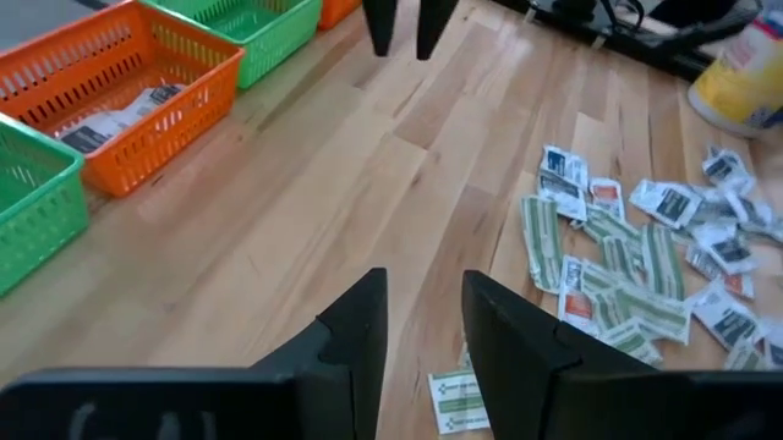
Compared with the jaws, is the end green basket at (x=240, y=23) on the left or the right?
Left

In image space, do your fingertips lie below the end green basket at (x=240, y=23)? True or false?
True

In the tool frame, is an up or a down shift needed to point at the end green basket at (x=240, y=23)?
Up

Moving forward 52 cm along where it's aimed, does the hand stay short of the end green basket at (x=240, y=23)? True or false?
False

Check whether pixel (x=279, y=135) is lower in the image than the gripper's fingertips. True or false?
False

